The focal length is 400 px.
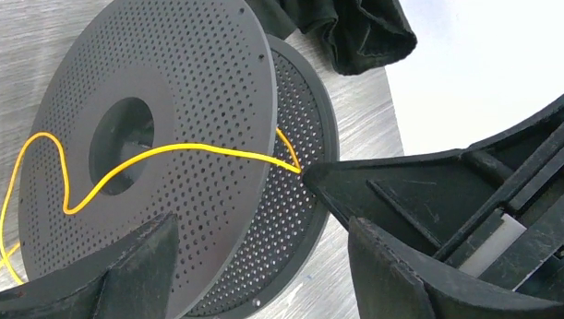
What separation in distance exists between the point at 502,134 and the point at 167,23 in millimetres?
170

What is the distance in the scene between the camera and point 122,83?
0.220 metres

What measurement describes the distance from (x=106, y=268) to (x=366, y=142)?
0.497 metres

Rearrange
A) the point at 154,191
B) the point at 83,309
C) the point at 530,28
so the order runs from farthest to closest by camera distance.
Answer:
1. the point at 530,28
2. the point at 154,191
3. the point at 83,309

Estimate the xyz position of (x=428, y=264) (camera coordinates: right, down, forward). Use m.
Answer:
(0.034, 0.025, 0.094)

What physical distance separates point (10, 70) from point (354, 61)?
1.096ft

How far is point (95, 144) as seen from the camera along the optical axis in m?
0.224

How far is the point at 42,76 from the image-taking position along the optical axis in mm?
286

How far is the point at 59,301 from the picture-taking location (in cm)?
6.5

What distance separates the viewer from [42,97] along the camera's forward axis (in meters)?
0.260

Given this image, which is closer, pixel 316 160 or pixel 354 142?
pixel 316 160

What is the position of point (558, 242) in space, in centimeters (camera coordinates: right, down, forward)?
(9.0, 2.7, 13.1)

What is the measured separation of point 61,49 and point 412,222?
0.909ft

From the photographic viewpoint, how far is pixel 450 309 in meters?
0.066

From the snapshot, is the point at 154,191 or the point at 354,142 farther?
the point at 354,142

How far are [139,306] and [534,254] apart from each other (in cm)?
12.5

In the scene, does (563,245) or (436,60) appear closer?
(563,245)

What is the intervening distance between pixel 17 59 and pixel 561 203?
0.325 meters

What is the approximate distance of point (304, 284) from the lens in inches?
18.43

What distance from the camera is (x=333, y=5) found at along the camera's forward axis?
425 mm

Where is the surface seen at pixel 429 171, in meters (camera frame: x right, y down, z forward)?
(0.065, 0.006, 0.178)

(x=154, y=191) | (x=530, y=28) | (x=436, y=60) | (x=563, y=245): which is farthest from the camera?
(x=436, y=60)

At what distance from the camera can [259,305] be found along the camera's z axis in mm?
216
